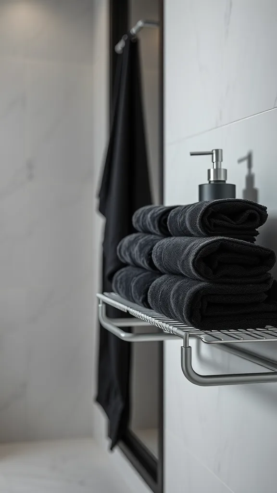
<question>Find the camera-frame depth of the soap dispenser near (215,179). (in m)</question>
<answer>1.670</answer>
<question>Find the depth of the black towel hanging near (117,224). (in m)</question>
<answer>2.514</answer>
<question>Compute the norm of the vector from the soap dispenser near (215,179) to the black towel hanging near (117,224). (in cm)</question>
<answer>87.4</answer>
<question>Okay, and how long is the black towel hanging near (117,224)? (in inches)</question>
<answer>49.9</answer>
